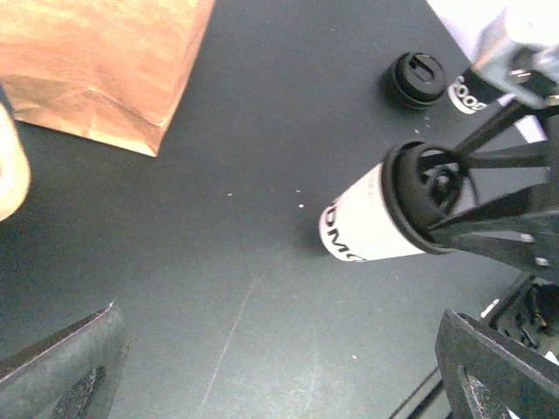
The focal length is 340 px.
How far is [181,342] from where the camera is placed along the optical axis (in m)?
0.28

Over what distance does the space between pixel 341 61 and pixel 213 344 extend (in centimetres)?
41.5

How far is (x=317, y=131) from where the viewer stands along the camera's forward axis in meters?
0.43

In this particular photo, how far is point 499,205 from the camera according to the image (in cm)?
18.1

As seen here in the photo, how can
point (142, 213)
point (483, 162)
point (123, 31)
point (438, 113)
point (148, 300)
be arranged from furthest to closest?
point (438, 113) → point (142, 213) → point (148, 300) → point (483, 162) → point (123, 31)

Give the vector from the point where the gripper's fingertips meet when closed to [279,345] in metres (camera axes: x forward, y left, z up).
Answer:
(0.216, 0.001, -0.089)

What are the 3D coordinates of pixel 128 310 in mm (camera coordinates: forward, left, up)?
(274, 122, -79)

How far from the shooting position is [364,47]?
0.53 metres

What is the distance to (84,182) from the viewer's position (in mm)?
296

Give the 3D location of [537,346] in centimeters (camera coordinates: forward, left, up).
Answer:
(42.8, -32.5, -17.1)

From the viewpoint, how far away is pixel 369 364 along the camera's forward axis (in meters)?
0.34

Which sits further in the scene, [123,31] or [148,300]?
[148,300]

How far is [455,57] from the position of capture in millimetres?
628

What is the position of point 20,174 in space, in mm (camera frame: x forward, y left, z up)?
(226, 174, 25)

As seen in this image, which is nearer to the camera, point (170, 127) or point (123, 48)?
point (123, 48)

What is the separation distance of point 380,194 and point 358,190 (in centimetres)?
3.3

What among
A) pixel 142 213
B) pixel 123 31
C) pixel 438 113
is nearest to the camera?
pixel 123 31

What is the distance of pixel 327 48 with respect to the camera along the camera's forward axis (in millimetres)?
494

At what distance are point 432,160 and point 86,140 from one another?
29.6 cm

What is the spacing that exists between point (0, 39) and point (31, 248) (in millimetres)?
147

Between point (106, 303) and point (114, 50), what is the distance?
0.19 metres

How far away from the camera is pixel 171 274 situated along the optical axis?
297mm

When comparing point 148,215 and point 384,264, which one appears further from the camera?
point 384,264

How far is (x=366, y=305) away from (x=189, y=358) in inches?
7.33

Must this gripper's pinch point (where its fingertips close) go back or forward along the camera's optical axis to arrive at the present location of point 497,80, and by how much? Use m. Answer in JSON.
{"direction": "forward", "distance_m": 0.058}

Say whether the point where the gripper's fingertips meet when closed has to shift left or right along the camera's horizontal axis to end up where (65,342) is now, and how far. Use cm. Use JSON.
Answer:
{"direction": "left", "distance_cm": 4.5}

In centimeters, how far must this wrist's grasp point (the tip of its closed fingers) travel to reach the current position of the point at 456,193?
20.1
